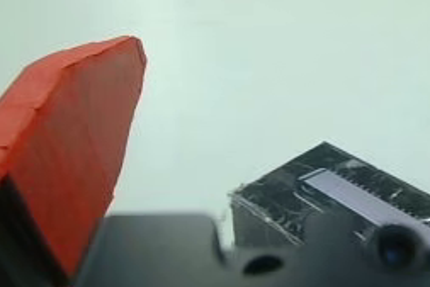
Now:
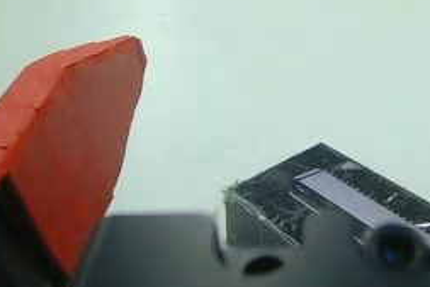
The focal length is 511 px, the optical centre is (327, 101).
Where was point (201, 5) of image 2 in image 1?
[203, 10]
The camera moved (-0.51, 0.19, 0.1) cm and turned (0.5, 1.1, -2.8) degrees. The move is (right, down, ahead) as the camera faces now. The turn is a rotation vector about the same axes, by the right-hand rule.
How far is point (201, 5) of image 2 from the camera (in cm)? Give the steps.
In image 1: (203, 10)
Lens distortion: small
Corrected for the turn = (203, 10) rotated by (-0.5, -1.1, 2.8) degrees = (197, 8)
Disparity in x = 197 - 201 = -4 px, too small to triangulate
Depth ≈ 56.8 cm
